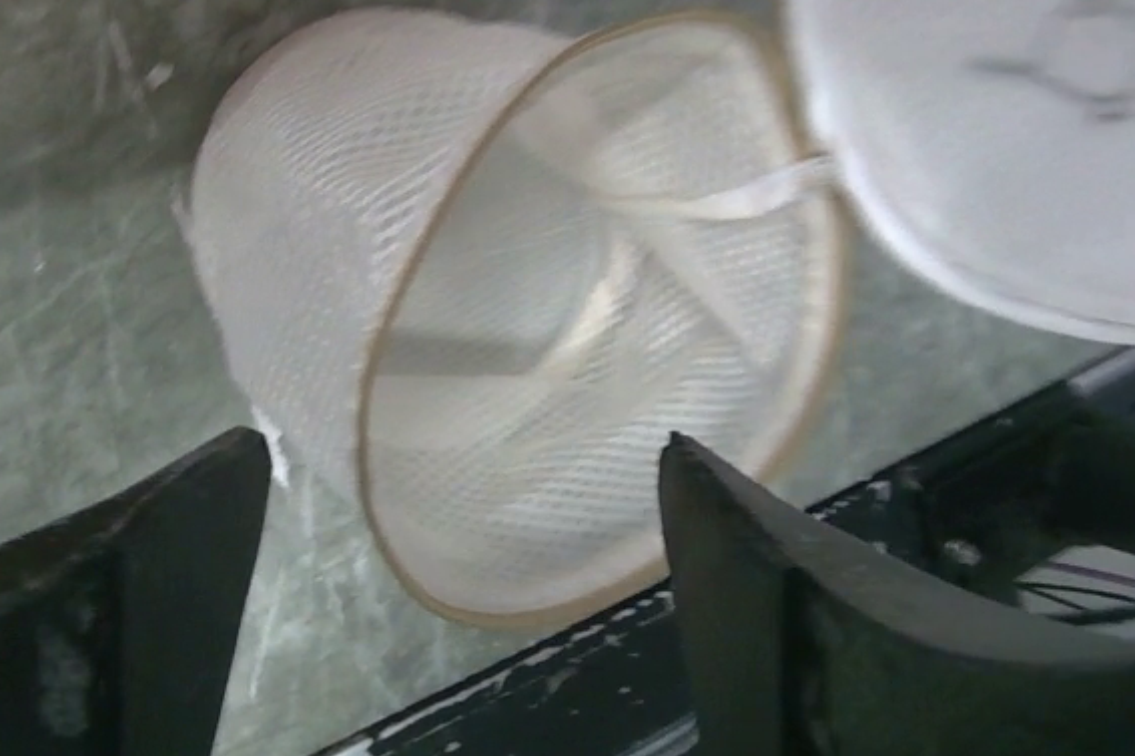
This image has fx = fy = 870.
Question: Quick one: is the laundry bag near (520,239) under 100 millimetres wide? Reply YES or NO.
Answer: NO

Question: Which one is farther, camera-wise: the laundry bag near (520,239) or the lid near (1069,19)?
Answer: Depth comparison of the laundry bag near (520,239) and the lid near (1069,19): the farther is the laundry bag.

